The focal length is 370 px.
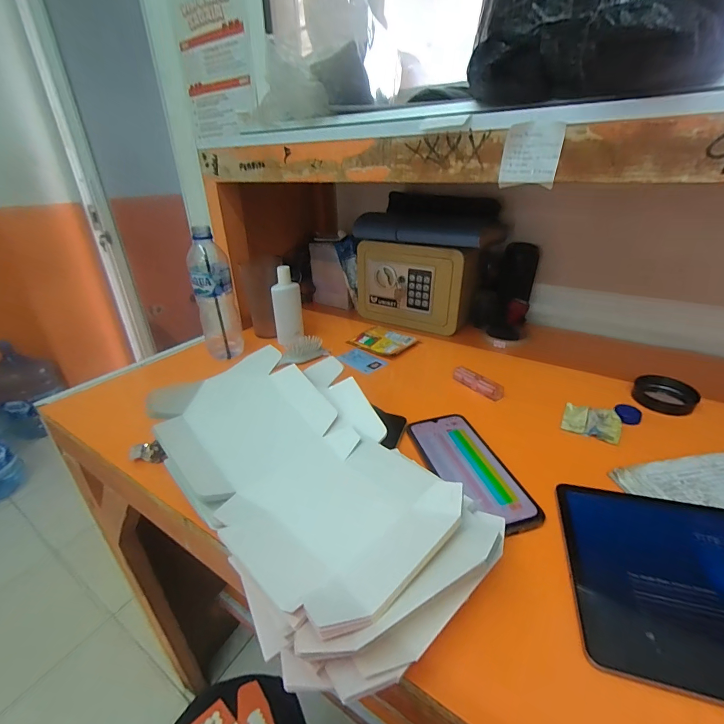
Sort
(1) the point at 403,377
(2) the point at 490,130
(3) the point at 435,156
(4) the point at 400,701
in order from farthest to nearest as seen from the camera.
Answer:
(1) the point at 403,377, (3) the point at 435,156, (2) the point at 490,130, (4) the point at 400,701

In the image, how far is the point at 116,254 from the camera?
1.856 m

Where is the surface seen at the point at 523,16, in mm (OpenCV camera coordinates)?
(144, -309, 328)

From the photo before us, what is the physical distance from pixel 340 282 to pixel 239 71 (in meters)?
0.604

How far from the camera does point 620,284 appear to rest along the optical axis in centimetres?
70.9

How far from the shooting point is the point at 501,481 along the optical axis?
39.0cm

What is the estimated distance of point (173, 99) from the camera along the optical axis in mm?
1062

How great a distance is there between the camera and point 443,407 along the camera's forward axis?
0.515 m

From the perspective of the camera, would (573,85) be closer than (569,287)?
Yes

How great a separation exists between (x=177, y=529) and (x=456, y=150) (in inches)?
20.86

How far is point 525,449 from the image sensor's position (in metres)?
0.438

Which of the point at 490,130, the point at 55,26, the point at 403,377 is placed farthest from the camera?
the point at 55,26

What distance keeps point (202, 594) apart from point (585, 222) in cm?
113.2

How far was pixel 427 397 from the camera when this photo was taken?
0.537 meters

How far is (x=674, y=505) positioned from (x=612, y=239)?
0.519 meters

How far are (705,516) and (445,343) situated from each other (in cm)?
41.7

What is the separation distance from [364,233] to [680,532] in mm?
625

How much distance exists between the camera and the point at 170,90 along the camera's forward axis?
1.058 m

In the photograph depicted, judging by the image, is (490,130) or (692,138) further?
(490,130)

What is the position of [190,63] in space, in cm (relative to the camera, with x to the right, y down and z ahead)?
(-46.5, -81.0, 99.3)

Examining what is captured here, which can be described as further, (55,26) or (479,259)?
(55,26)

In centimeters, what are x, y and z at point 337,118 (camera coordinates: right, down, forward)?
(-3.6, -35.5, 53.3)

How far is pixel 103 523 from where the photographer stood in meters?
0.641
